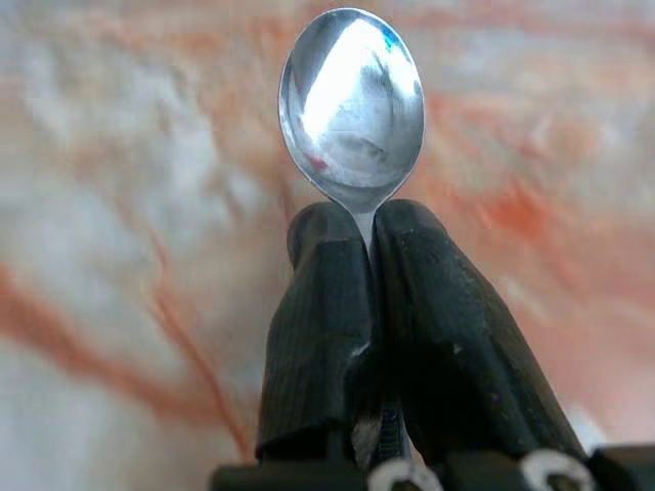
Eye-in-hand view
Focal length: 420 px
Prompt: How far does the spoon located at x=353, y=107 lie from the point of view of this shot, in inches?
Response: Approx. 4.2 in

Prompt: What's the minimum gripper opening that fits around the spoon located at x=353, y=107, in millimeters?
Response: Approx. 41 mm

